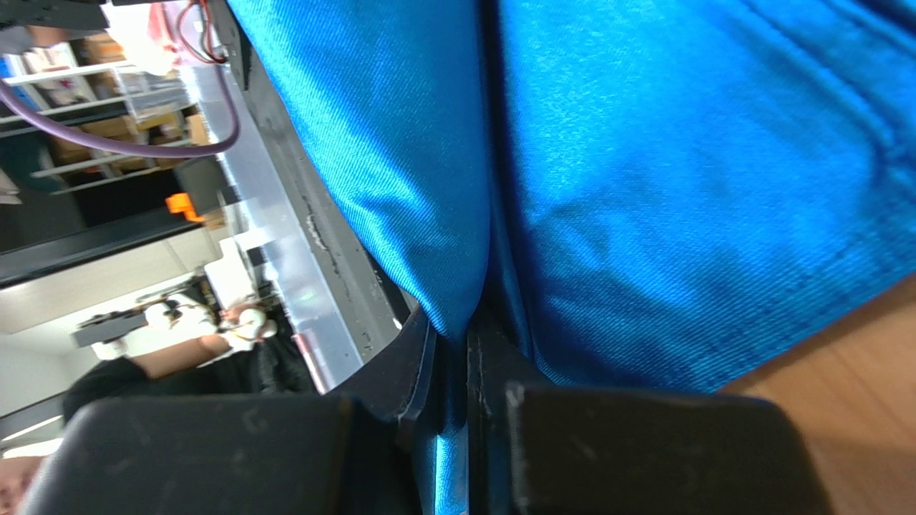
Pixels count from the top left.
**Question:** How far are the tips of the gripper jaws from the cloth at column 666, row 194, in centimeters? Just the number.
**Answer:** 8.3

